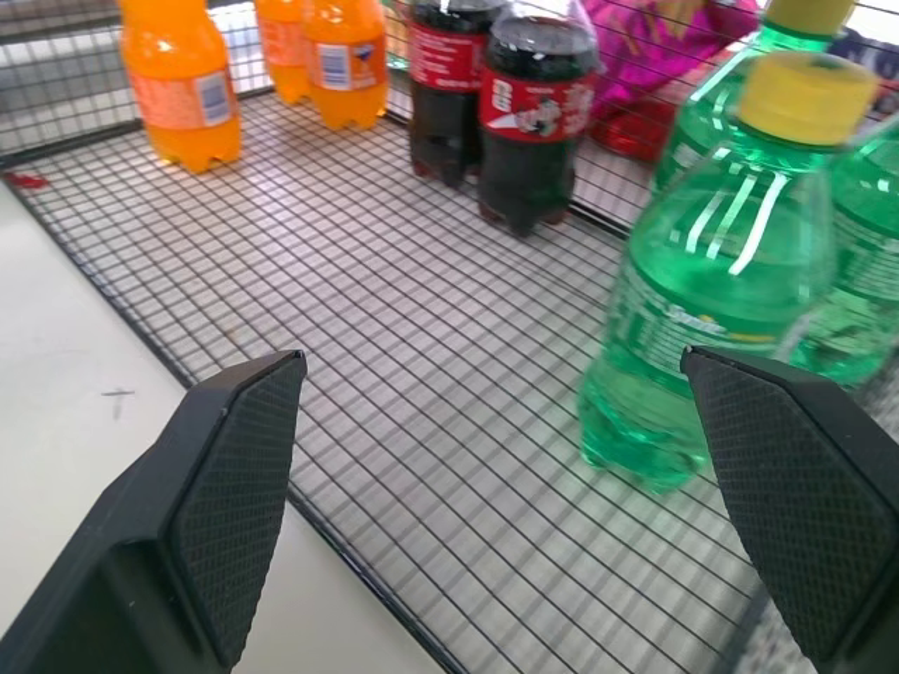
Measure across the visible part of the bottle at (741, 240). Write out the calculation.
Real span ≈ 15.7 cm
Endpoints: (608, 464), (849, 62)
Apparent span = √((849 - 608)² + (464 - 62)²) = 469 px
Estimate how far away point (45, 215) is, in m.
0.349
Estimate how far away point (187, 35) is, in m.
0.335
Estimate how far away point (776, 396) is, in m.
0.076
